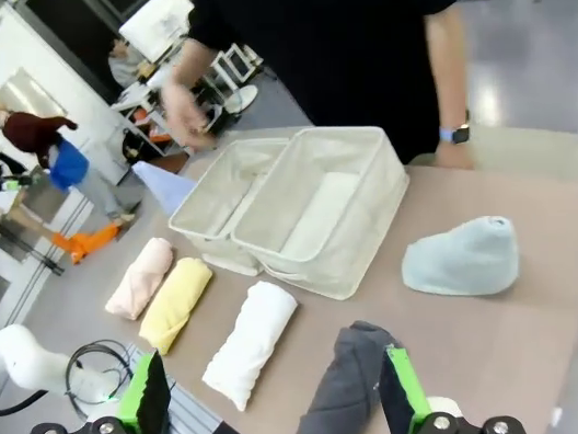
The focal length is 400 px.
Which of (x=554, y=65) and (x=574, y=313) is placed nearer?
(x=574, y=313)

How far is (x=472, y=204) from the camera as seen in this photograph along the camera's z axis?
64.2 cm

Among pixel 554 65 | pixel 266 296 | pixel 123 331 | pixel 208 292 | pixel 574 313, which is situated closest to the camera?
pixel 574 313

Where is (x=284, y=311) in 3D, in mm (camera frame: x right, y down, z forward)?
(-8, 162, 668)

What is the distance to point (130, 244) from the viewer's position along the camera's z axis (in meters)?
3.135

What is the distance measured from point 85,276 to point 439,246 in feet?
11.499

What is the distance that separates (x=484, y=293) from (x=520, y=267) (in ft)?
0.243

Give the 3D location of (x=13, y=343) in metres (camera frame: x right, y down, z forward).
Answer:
(-0.689, 0.306, 0.789)

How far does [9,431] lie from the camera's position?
260.2cm

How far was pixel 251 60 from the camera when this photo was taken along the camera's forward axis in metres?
3.812

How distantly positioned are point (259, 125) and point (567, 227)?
2829 mm

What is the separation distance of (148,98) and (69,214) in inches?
71.53

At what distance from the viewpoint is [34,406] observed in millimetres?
2587

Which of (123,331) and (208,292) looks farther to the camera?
(123,331)

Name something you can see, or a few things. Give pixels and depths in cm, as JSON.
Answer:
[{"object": "dark grey roll", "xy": [345, 389], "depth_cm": 49.9}]

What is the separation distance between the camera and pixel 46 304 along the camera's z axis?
11.506 ft

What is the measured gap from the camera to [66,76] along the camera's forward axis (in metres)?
3.630

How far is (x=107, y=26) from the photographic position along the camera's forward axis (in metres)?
3.810
